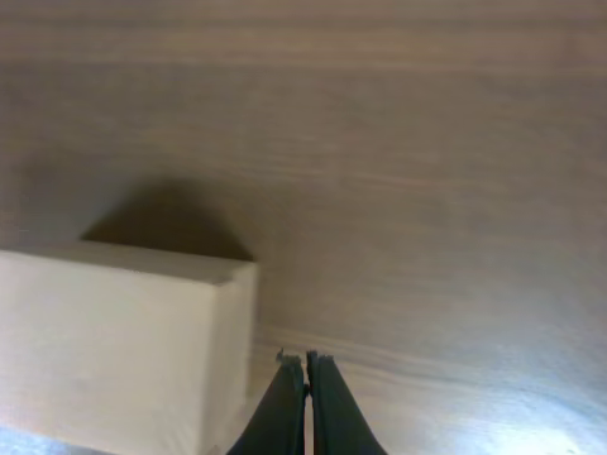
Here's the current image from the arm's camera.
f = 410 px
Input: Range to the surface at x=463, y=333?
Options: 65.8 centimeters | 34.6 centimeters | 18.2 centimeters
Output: 34.6 centimeters
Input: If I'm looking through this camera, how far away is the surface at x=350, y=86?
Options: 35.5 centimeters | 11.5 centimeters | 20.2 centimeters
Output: 35.5 centimeters
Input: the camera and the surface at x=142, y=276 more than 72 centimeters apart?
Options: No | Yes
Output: No
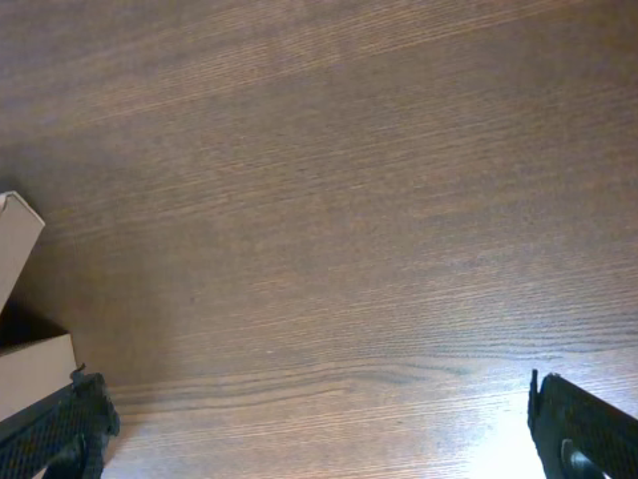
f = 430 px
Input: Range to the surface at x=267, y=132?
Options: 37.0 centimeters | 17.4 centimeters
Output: 37.0 centimeters
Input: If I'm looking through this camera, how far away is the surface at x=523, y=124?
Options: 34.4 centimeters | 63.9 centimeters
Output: 34.4 centimeters
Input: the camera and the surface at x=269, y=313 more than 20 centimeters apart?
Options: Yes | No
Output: Yes
